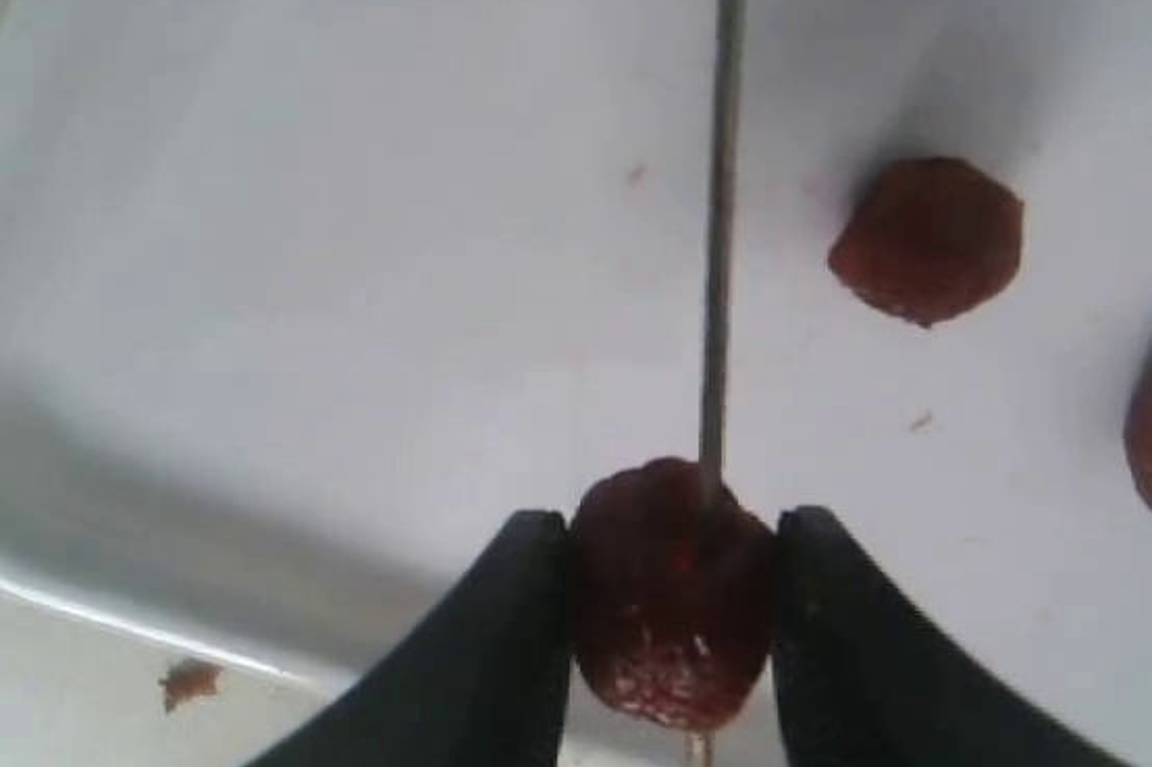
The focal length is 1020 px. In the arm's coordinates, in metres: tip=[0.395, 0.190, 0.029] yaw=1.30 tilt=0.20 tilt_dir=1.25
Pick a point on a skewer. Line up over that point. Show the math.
Skewer: pixel (722, 154)
Going straight down, the gripper lands at: (675, 585)
Gap right in the image ≈ 0.016 m
Gap up in the image ≈ 0.041 m
Image right, in the arm's axes = (cos(yaw), sin(yaw)) = (cos(1.30), sin(1.30)) = (0.267, 0.964)
Image up, in the arm's axes = (-sin(yaw), cos(yaw)) = (-0.964, 0.267)
Move = gap right * image right + gap up * image up = 0.016 * (0.267, 0.964) + 0.041 * (-0.964, 0.267) = (-0.035, 0.026) m
Goal = tip + move = (0.395, 0.190) + (-0.035, 0.026) = (0.360, 0.216) m
Length of the move = sqrt((-0.035)^2 + 0.026^2) = 0.044 m
Lined up before the move (within 0.02 m)? 0.044 >= 0.02, so no
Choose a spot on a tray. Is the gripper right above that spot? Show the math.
Tray: pixel (375, 154)
Going straight down, the gripper lands at: (675, 585)
Gap right in the image ≈ -0.032 m
Gap up in the image ≈ 0.042 m
Image right, in the arm's axes = (cos(yaw), sin(yaw)) = (cos(1.30), sin(1.30)) = (0.267, 0.964)
Image up, in the arm's axes = (-sin(yaw), cos(yaw)) = (-0.964, 0.267)
Move = gap right * image right + gap up * image up = -0.032 * (0.267, 0.964) + 0.042 * (-0.964, 0.267) = (-0.049, -0.020) m
Goal = tip + move = (0.395, 0.190) + (-0.049, -0.020) = (0.346, 0.170) m
Length of the move = sqrt((-0.049)^2 + (-0.020)^2) = 0.053 m
Lined up (within 0.02 m)? 0.053 >= 0.02, so no
